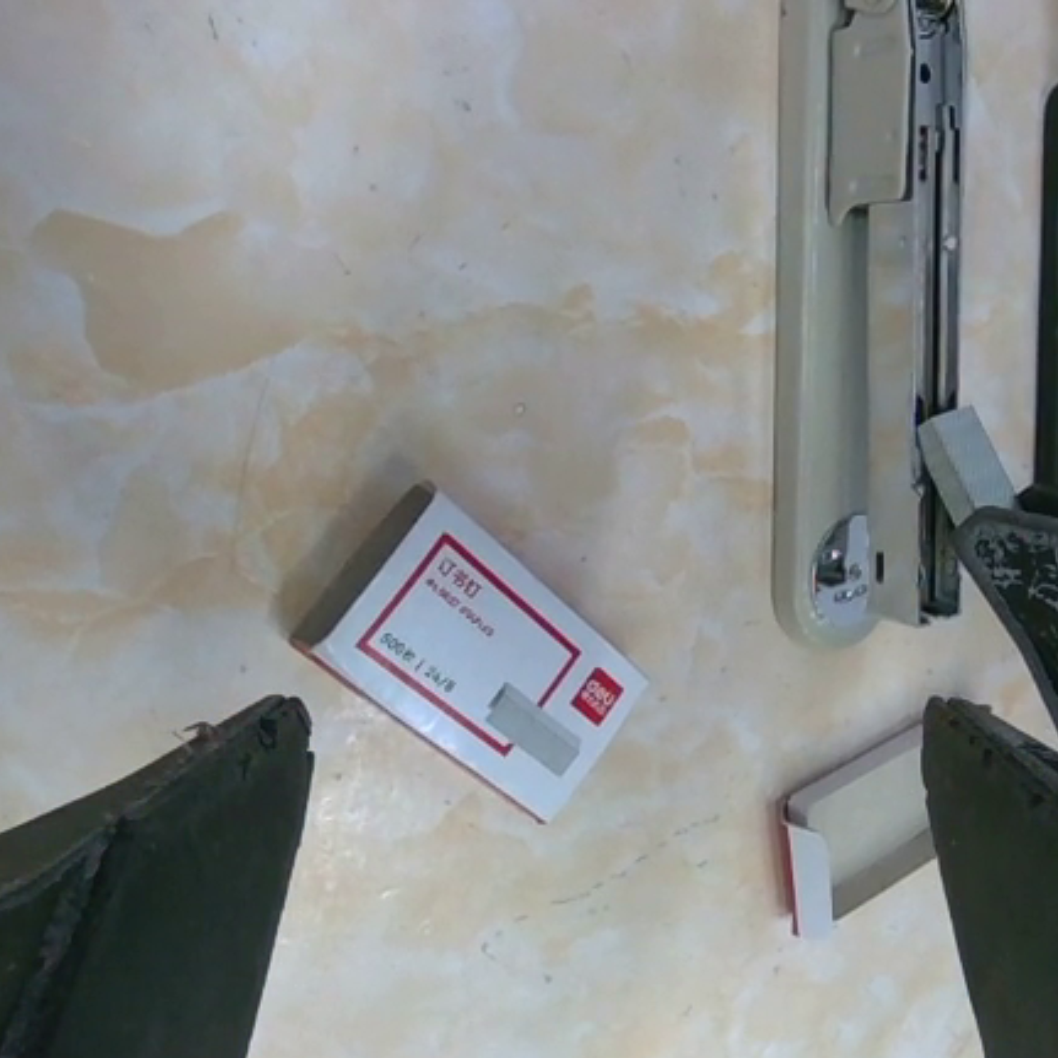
The white staple box at column 470, row 651: how wide? Measure in cm.
=> Best guess: 3.8 centimeters.
